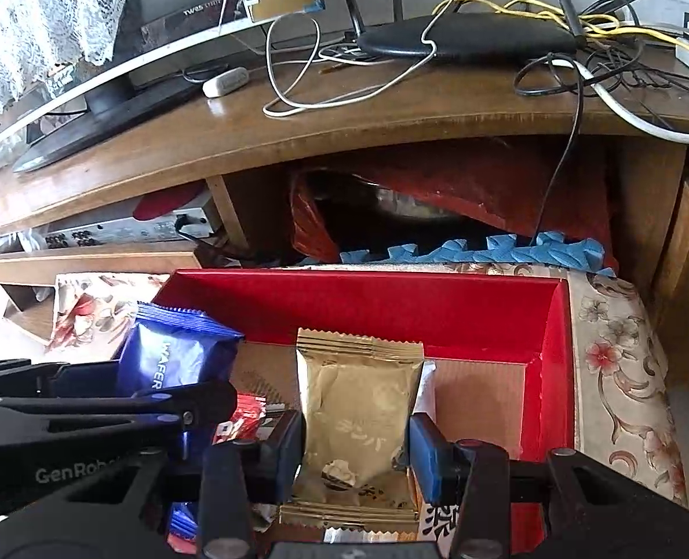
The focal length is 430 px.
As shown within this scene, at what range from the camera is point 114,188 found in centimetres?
35.6

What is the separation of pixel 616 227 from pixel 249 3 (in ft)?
1.625

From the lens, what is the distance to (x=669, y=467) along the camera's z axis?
18.3cm

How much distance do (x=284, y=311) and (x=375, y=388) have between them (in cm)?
17.5

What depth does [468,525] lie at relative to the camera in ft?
0.194

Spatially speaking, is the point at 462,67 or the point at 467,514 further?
the point at 462,67

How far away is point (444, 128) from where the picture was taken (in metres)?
0.288

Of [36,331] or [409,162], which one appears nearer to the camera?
[409,162]

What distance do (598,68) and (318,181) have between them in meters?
0.283

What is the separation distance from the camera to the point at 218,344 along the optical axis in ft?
0.595

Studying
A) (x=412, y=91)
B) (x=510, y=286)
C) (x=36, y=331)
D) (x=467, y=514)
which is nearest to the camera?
(x=467, y=514)

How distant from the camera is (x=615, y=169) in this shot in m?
0.415

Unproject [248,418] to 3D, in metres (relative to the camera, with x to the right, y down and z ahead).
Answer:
(-0.057, 0.081, 0.242)

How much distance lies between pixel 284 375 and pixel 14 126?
79.3 cm

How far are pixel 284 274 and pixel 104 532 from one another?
0.795ft

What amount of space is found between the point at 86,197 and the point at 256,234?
180mm

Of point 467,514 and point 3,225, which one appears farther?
point 3,225

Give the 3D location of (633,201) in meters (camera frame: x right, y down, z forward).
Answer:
(0.304, -0.091, 0.382)

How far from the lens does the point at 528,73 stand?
0.315 m

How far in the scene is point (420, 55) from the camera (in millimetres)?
369

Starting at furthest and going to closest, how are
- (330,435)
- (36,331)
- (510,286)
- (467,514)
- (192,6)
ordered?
(36,331), (192,6), (510,286), (330,435), (467,514)

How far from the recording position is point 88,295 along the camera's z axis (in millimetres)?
461

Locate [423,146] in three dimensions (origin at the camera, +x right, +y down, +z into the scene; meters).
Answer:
(0.075, -0.131, 0.403)
